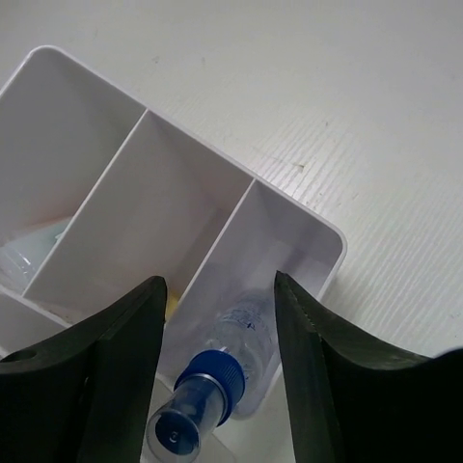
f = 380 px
jaw tip to the blue cap at 215,364 distance (centimetres): 3.1
the white box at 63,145 forward separation from the fingertips along the tool axis (centimetres): 6.7
side offset from the gripper to the white box (centimetres; count right as positive): -7.5
